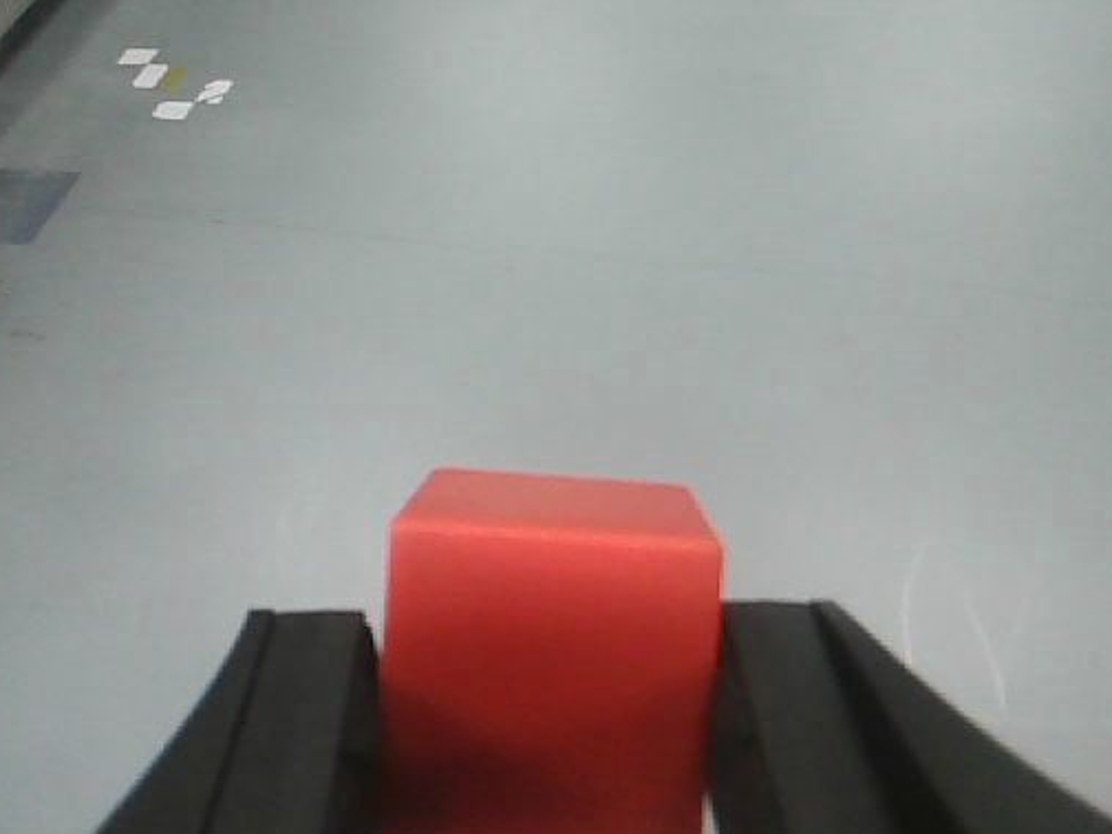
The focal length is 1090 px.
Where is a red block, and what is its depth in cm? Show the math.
Position in the image: (552, 629)
Edges: (382, 653), (714, 680)
Apparent size = sqrt((714 - 382)^2 + (680 - 653)^2) = 333 px
Physical size ≈ 3.0 cm
Distance = focal length * physical size / apparent size = 1090 * 3.0 / 333 = 9.8 cm
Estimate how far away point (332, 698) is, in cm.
9.1
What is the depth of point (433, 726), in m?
0.10
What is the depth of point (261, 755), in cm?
8.4
